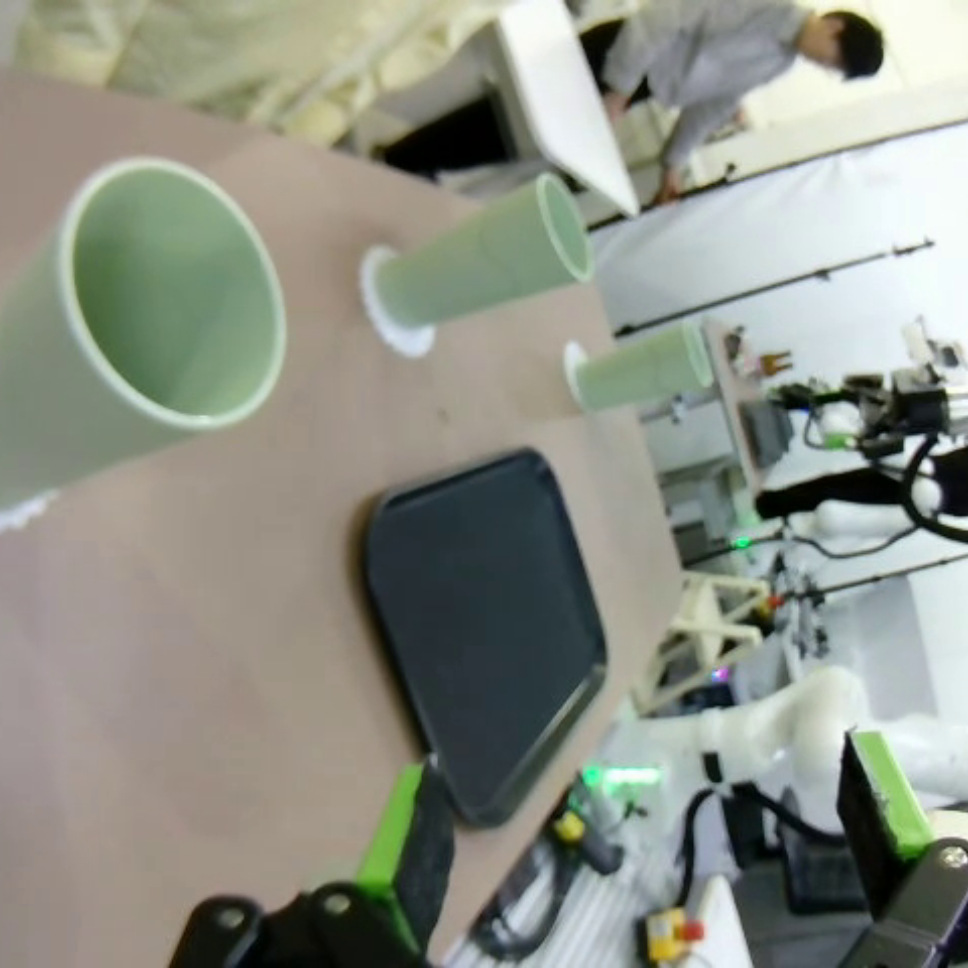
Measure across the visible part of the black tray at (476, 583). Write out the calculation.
Actual size: about 26.1 cm
Edge pixels: (442, 478), (538, 773)
Apparent size = sqrt((538 - 442)^2 + (773 - 478)^2) = 310 px
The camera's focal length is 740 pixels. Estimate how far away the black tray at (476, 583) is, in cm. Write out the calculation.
Distance = focal length * actual size / apparent size = 740 * 26.1 / 310 = 62.3 cm
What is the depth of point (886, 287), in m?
2.592
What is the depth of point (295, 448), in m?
0.441
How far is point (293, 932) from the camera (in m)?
0.084
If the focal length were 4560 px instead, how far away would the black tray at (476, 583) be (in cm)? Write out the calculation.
Distance = focal length * actual size / apparent size = 4560 * 26.1 / 310 = 383.9 cm
